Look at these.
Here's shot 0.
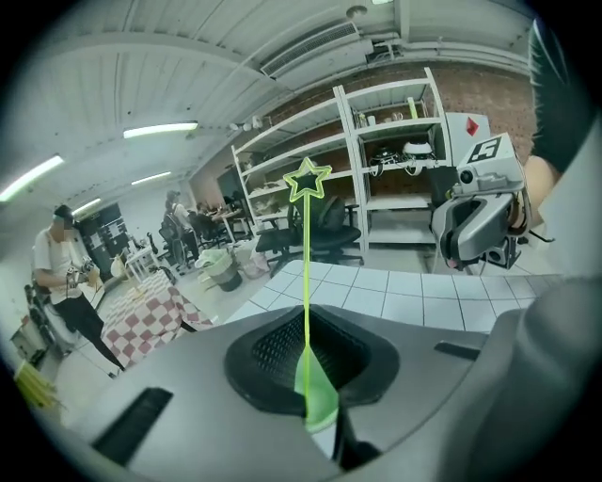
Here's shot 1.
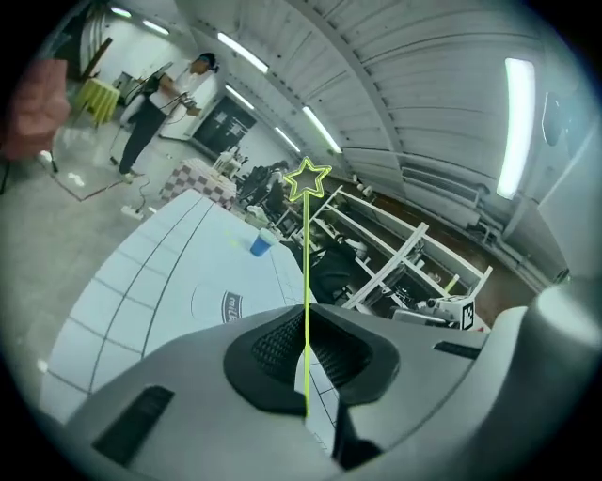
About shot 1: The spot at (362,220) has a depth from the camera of 10.0 ft.
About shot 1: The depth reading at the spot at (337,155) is 12.0 ft.
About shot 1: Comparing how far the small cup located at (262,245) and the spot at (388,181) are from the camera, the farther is the spot at (388,181).
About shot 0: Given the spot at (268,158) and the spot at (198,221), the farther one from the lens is the spot at (198,221).
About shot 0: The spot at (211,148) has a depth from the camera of 11.1 ft.
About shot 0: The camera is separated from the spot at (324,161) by 7.2 ft.
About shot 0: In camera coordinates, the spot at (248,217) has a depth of 10.9 ft.
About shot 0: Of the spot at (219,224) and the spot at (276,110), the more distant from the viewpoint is the spot at (219,224).
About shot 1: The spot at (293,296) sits 1.5 ft from the camera.
